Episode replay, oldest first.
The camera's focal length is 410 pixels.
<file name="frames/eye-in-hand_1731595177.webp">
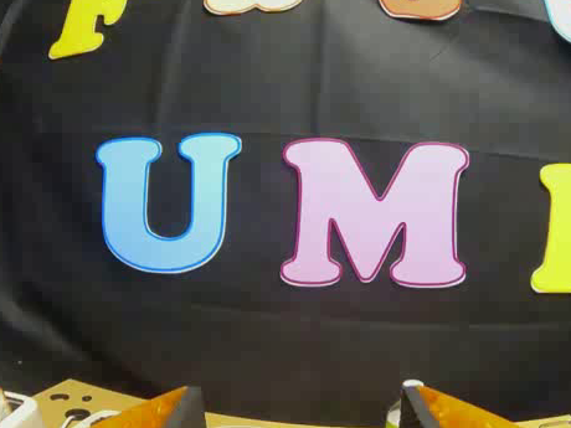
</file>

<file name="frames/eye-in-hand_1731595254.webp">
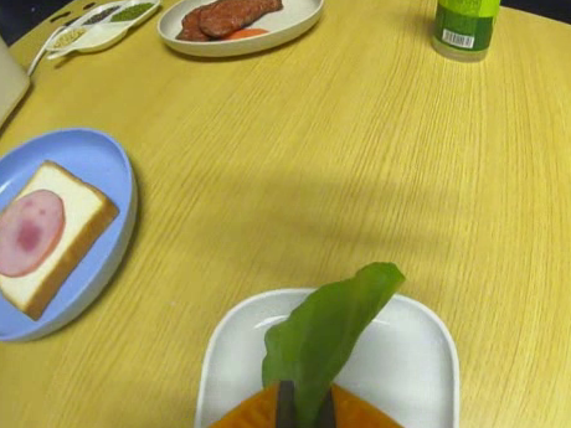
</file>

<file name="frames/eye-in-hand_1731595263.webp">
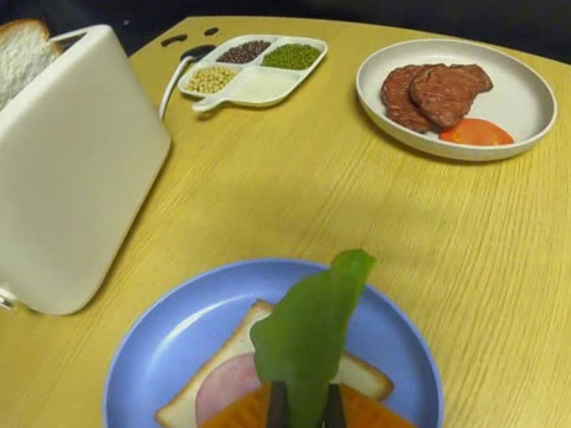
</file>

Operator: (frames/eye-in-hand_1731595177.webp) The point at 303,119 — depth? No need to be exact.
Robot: 783 mm.
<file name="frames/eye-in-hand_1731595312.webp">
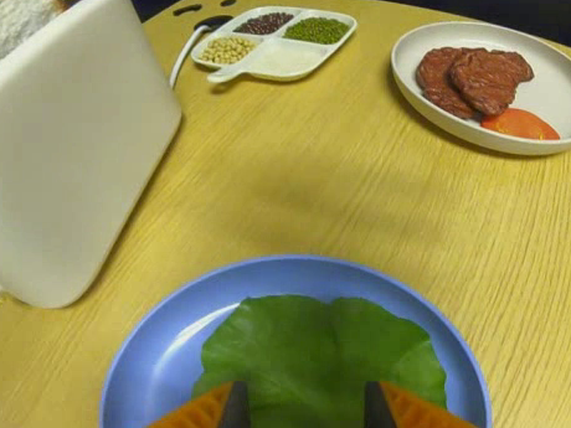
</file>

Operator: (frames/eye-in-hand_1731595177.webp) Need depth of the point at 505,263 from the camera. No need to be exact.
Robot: 701 mm.
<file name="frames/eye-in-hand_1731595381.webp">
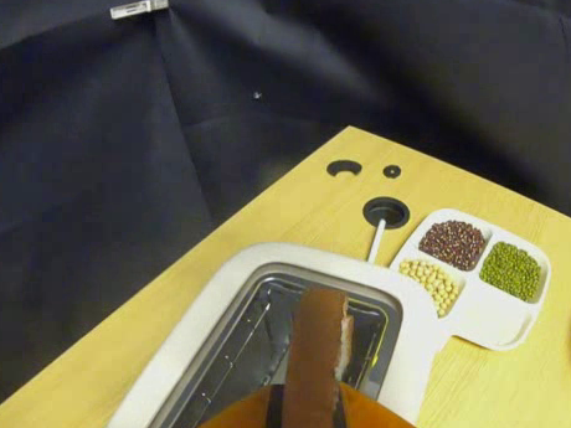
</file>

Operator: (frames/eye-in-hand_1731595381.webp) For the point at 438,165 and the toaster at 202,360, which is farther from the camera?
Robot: The point at 438,165.
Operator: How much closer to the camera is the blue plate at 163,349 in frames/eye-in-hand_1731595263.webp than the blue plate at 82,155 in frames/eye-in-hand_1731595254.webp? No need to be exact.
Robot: 70 mm.
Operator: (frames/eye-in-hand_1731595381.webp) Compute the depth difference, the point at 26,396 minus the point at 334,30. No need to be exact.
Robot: -254 mm.
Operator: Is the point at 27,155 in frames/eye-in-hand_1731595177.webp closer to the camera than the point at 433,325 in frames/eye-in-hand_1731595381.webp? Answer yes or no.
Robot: No.
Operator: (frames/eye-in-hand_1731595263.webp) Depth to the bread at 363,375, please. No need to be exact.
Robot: 198 mm.
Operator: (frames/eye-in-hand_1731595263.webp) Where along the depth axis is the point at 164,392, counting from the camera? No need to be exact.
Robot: 230 mm.
